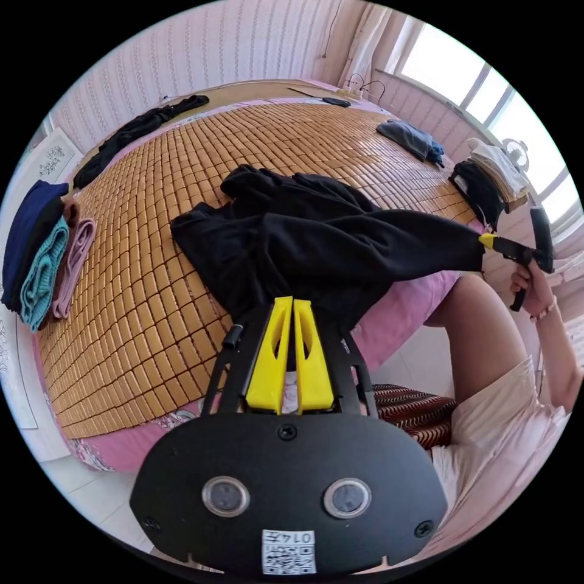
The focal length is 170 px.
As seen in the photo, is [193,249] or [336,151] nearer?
[193,249]

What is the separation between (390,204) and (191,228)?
39.5 cm

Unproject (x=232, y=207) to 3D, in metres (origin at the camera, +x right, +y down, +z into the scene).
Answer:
(-0.103, -0.149, 0.247)

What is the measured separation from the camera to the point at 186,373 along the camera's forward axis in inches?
7.29

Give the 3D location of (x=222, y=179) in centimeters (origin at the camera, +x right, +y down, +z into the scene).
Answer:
(-14.3, -23.5, 27.4)

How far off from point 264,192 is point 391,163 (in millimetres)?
434

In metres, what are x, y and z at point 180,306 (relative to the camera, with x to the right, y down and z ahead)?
(-0.158, 0.012, 0.204)

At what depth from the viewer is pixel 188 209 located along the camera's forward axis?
9.65 inches

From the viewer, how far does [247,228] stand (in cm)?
23.3

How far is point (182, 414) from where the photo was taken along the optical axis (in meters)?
0.17

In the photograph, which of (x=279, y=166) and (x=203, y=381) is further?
(x=279, y=166)

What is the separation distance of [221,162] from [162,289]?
0.990ft

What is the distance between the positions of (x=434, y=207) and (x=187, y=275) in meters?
0.61

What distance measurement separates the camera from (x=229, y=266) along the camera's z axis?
0.21 metres

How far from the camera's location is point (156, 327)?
0.636 feet

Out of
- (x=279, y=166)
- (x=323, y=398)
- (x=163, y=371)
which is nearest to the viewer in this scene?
(x=323, y=398)

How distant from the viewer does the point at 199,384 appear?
0.604 ft

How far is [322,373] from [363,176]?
440mm

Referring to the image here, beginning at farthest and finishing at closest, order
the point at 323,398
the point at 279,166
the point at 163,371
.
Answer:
the point at 279,166 → the point at 163,371 → the point at 323,398

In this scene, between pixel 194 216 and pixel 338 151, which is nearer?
pixel 194 216

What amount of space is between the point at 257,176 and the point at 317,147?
25.3 centimetres

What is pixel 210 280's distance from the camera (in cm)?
21.3

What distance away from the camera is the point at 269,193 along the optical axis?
24.9 cm
